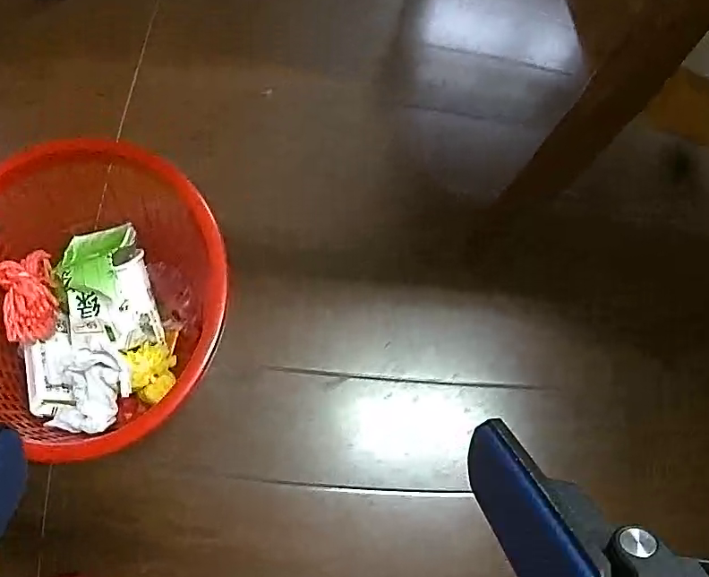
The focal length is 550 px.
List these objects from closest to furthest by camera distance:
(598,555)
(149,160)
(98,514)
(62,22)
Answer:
(598,555)
(149,160)
(98,514)
(62,22)

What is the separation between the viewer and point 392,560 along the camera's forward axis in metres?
0.44

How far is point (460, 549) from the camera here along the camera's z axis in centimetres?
45.1

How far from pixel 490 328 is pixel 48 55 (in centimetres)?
58.0

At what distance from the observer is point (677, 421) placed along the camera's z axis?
0.52 meters

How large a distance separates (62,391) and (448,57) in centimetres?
55.2

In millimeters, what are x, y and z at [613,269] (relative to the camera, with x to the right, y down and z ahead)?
(290, -19, 566)

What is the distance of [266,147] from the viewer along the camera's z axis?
0.54 m

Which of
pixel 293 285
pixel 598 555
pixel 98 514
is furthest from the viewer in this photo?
pixel 293 285

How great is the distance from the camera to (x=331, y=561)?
16.97 inches

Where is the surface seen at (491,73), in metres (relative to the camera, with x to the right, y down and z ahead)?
(0.175, -0.257, 0.626)

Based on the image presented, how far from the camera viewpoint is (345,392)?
478mm

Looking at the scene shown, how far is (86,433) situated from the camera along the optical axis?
335 millimetres

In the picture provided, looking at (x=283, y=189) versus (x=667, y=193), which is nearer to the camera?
(x=283, y=189)

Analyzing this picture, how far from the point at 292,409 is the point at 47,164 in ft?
0.92

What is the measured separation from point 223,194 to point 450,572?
0.41 m

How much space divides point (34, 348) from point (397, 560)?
1.129ft

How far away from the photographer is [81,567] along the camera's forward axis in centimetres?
39.0

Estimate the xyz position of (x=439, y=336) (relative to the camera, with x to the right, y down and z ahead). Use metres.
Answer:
(0.080, 0.044, 0.509)

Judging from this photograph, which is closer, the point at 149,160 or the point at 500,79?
the point at 149,160

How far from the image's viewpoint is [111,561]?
39.7 centimetres

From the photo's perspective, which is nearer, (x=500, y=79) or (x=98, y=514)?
(x=98, y=514)

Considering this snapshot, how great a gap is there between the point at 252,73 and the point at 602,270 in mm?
437
